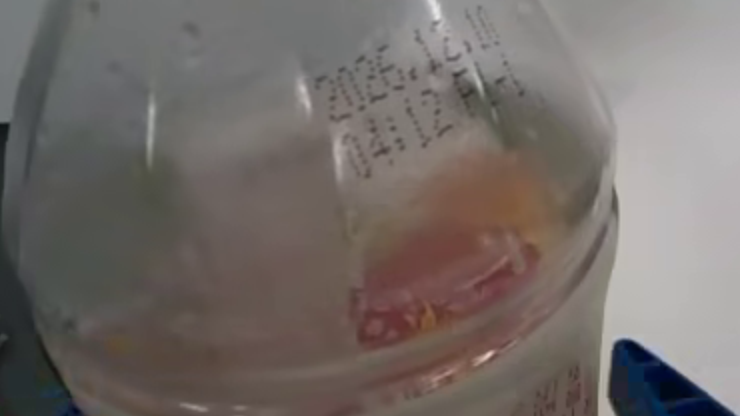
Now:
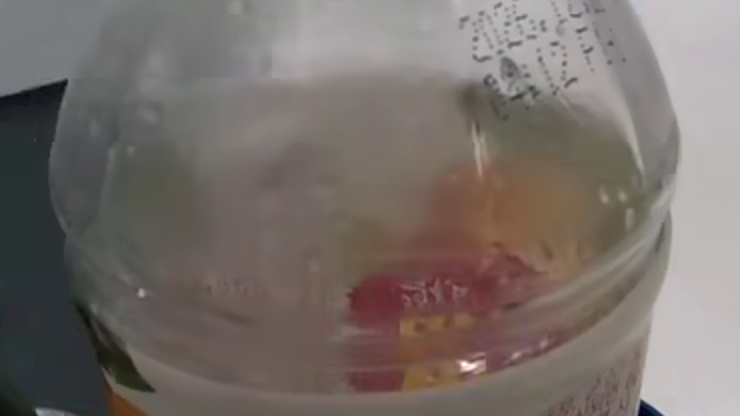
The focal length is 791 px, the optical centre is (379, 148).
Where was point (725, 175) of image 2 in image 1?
out of view
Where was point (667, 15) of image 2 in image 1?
out of view
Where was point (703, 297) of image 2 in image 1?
out of view
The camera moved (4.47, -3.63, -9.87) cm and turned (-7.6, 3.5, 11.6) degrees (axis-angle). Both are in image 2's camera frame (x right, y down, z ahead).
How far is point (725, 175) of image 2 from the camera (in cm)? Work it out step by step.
Same point in image 1: out of view, so can't triangulate
Depth by eye: about 35.1 cm
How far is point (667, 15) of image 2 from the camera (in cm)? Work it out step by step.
Same point in image 1: out of view, so can't triangulate
Depth by eye: about 45.3 cm
